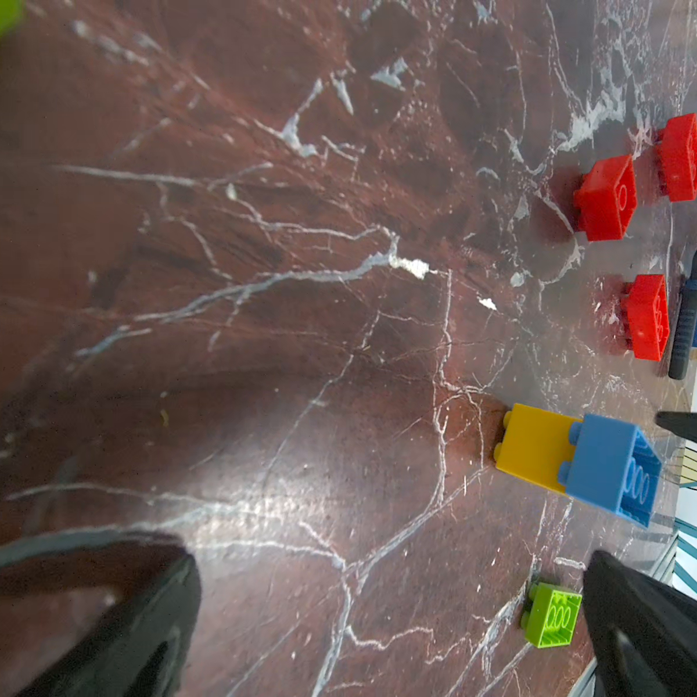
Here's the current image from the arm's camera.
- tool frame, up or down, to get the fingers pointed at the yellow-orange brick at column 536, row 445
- down
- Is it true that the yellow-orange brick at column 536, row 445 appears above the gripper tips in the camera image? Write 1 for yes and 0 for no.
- 1
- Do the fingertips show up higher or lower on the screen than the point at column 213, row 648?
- higher
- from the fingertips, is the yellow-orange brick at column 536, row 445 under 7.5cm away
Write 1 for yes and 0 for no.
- 0
